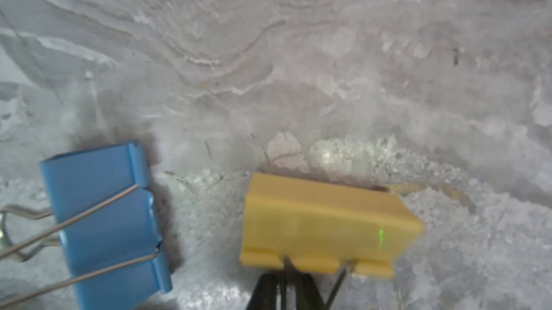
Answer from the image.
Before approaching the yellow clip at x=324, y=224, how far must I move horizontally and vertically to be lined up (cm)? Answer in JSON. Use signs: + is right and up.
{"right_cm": 1.0, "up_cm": 3.4}
